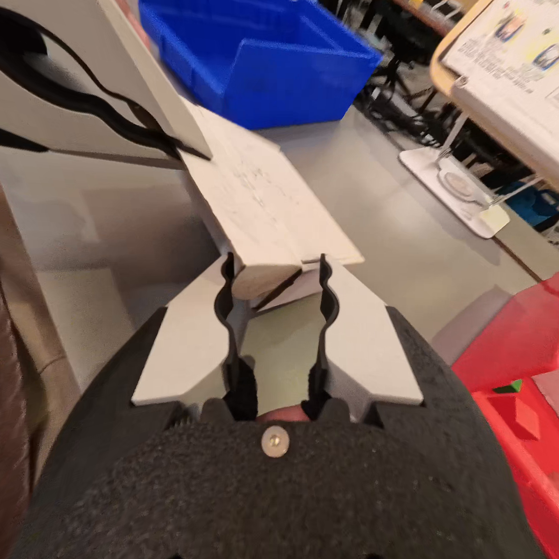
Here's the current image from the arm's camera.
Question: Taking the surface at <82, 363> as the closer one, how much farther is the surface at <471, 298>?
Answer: 16.3 cm.

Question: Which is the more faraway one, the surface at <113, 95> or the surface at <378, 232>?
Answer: The surface at <378, 232>.

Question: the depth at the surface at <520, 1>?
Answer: 30.4 cm.

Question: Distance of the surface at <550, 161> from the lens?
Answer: 29.6 cm.

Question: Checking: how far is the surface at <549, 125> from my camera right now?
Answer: 29.9 cm.

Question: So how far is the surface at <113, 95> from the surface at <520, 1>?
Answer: 52.1 cm.

